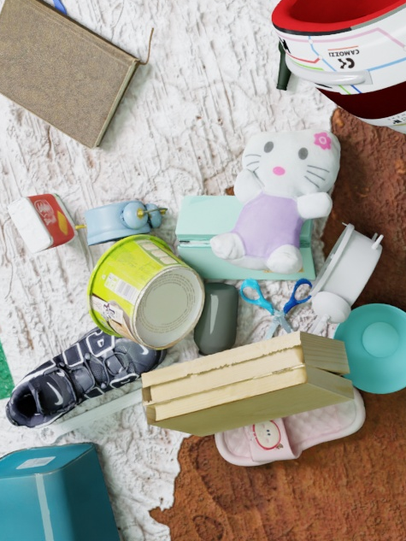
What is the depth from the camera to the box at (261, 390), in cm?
102.2
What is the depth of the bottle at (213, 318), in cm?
109.0
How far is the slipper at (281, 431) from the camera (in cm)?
109.0
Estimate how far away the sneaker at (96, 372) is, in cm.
110.2
